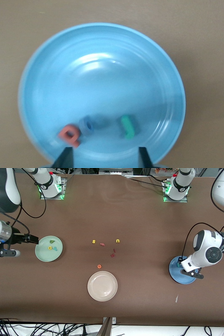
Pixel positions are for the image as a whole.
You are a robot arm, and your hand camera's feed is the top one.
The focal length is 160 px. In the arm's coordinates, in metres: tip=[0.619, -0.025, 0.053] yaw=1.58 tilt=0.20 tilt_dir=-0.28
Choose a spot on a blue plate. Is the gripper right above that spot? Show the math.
Blue plate: at (101, 69)
Where the gripper would land: (110, 126)
Gap right in the image ~ -0.009 m
Gap up in the image ~ 0.076 m
Image right, in the arm's axes = (cos(yaw), sin(yaw)) = (cos(1.58), sin(1.58)) = (-0.009, 1.000)
Image up, in the arm's axes = (-sin(yaw), cos(yaw)) = (-1.000, -0.009)
Move = gap right * image right + gap up * image up = -0.009 * (-0.009, 1.000) + 0.076 * (-1.000, -0.009) = (-0.076, -0.010) m
Target = tip + move = (0.619, -0.025) + (-0.076, -0.010) = (0.543, -0.035) m
Length of the move = sqrt((-0.076)**2 + (-0.010)**2) = 0.077 m
Lined up (within 0.02 m)? 0.077 >= 0.02, so no
